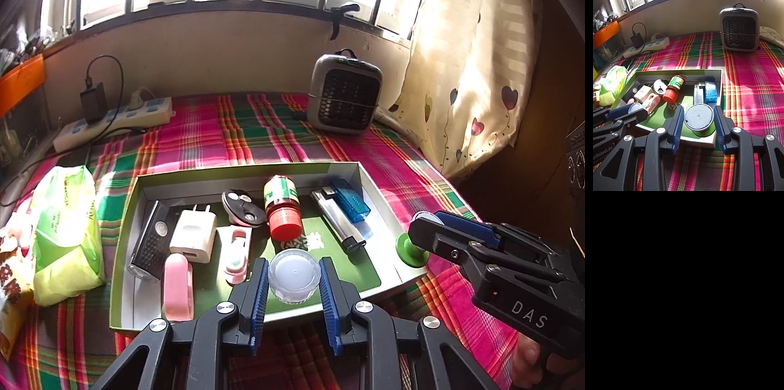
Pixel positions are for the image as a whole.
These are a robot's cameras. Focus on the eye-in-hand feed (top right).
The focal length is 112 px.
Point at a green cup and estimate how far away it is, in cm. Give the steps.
Location: (699, 120)
Edge pixels: (684, 121), (713, 119)
Apparent span = √((713 − 684)² + (121 − 119)²) = 29 px
True span ≈ 2.8 cm
Distance from the camera = focal length × true span ÷ apparent span = 112 × 2.8 ÷ 29 = 10.8 cm
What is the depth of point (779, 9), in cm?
31.1
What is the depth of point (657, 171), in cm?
4.2
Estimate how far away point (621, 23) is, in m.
0.515
